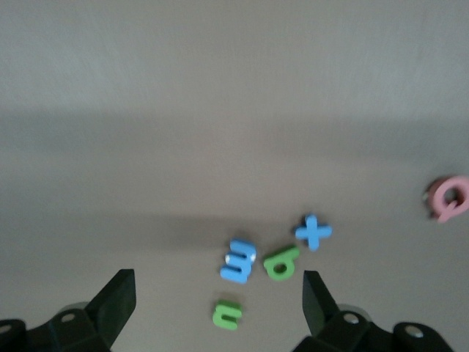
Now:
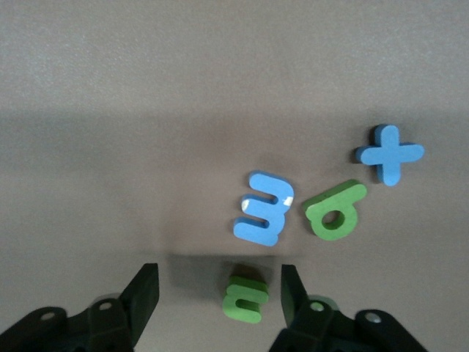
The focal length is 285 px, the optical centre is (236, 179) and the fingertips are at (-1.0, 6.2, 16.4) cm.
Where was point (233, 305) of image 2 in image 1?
[219, 317]
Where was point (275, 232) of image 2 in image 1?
[246, 275]
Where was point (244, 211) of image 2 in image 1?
[227, 262]
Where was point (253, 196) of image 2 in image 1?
[232, 253]
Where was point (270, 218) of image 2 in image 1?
[242, 267]
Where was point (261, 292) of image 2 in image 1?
[237, 310]
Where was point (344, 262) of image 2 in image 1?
[288, 294]
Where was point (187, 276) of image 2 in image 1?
[191, 299]
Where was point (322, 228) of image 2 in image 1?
[273, 273]
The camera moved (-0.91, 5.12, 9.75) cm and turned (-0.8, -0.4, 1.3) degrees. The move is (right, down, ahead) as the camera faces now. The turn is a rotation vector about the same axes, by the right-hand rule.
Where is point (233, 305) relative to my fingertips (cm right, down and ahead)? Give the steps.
Same point in image 1: (219, 317)
Lens distortion: small
Corrected for the turn = (219, 317) rotated by (0.8, 0.4, -1.3) degrees = (224, 312)
Parallax in x = 224 - 233 = -9 px, too small to triangulate
Depth by eye ~ 16.1 cm
Right of the camera = (x - centre x) * depth / focal length = (233 - 236) * 16.1 / 285 = -0.2 cm
Down from the camera = (y - centre y) * depth / focal length = (305 - 179) * 16.1 / 285 = 7.1 cm
Offset = (right, down, depth) - fingertips = (-0.2, 7.1, 16.1) - (-1.0, 6.2, 16.4) = (0.8, 0.9, -0.3) cm
Would closing now pinch that exact spot? yes
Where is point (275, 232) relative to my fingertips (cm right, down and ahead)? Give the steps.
Same point in image 1: (246, 275)
Lens distortion: small
Corrected for the turn = (246, 275) rotated by (0.8, 0.4, -1.3) degrees = (250, 270)
Parallax in y = 270 - 232 = 38 px
Pixels from centre = 270 - 179 = 91 px
Depth = (focal length * move down - pixels from centre * move ahead) / parallax = (285 * 5.12 - 91 * 9.75) / 38 = (1459.2 - 887.25) / 38 = 571.95 / 38 = 15.1 cm
Right of the camera = (x - centre x) * depth / focal length = (275 - 236) * 15.1 / 285 = 2.1 cm
Down from the camera = (y - centre y) * depth / focal length = (232 - 179) * 15.1 / 285 = 2.8 cm
Offset = (right, down, depth) - fingertips = (2.1, 2.8, 15.1) - (-1.0, 6.2, 16.4) = (3.1, -3.4, -1.3) cm
Would closing now pinch that exact spot? no
